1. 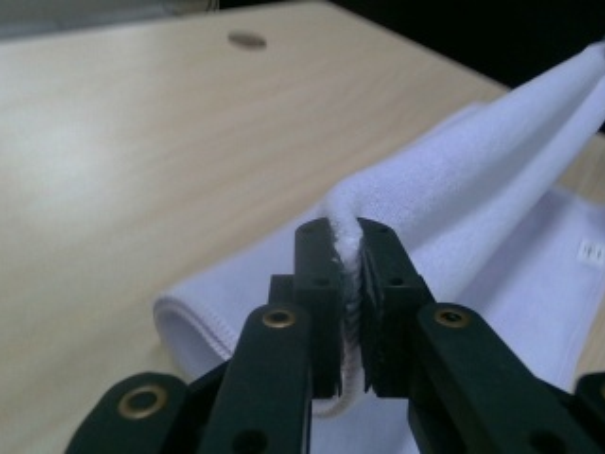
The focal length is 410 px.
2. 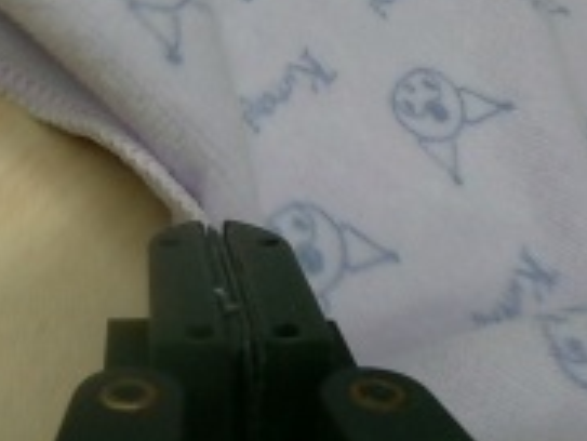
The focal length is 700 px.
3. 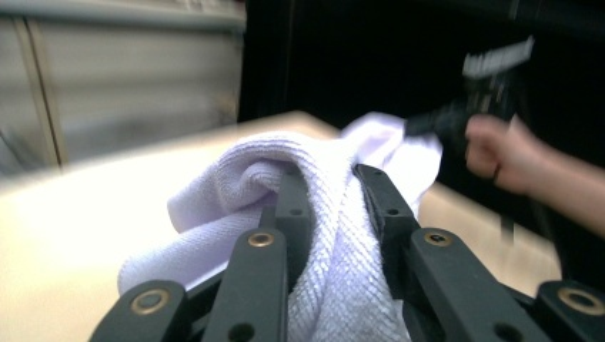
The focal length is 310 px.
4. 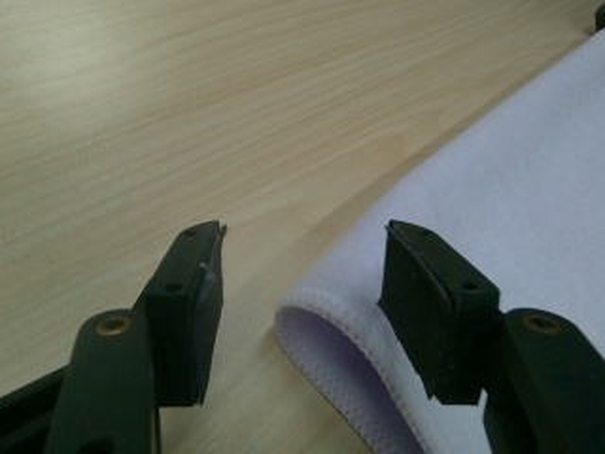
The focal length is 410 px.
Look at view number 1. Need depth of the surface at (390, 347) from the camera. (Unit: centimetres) 7.7 cm.
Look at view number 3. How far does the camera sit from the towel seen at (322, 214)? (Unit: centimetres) 8.3 cm.
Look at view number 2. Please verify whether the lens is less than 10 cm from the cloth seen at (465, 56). No.
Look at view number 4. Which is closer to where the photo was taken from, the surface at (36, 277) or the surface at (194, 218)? The surface at (36, 277).
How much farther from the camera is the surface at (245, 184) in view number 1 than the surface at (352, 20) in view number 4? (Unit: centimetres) 5.1 cm.
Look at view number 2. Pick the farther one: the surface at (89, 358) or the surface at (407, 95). The surface at (407, 95).
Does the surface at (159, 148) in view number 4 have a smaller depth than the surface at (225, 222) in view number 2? No.
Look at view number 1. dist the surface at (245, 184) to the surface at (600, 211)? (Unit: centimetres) 34.2 cm.
